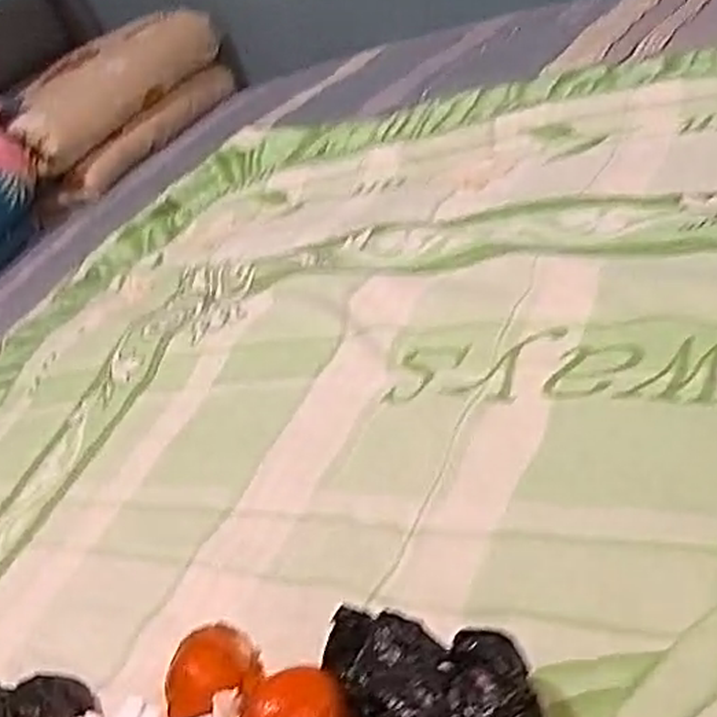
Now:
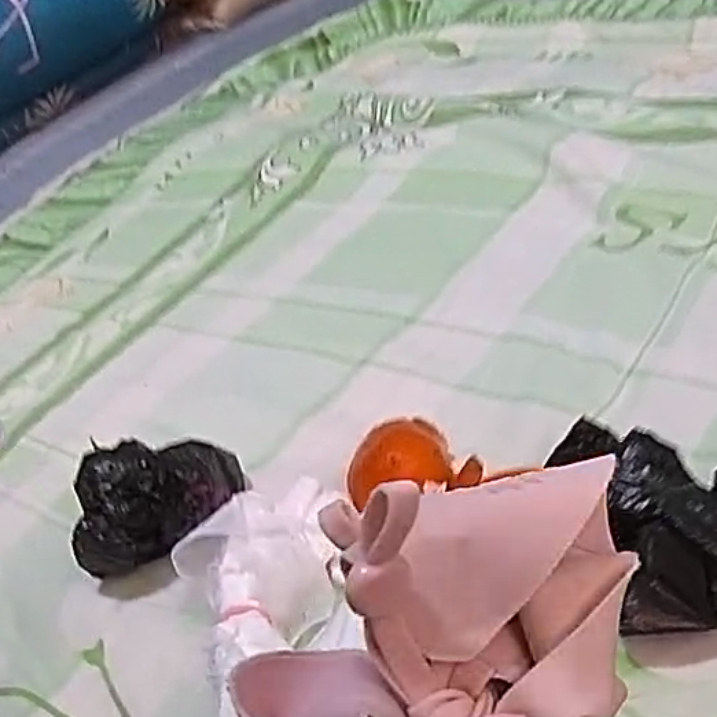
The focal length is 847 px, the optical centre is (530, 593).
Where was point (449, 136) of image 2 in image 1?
[267, 302]
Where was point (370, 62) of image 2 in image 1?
[211, 225]
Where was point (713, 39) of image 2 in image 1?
[513, 135]
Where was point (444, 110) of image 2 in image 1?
[264, 273]
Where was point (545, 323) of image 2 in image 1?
[338, 496]
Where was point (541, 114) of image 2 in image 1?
[350, 259]
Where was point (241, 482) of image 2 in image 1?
[87, 703]
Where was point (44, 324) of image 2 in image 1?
out of view
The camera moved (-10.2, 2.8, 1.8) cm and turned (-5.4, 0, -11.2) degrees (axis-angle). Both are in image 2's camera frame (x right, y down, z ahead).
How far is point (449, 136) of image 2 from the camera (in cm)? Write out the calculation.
Same point in image 1: (267, 302)
Lens distortion: too large to triangulate
Depth ~ 64.5 cm
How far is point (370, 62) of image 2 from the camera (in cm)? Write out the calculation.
Same point in image 1: (211, 225)
Lens distortion: too large to triangulate
Depth ~ 86.0 cm
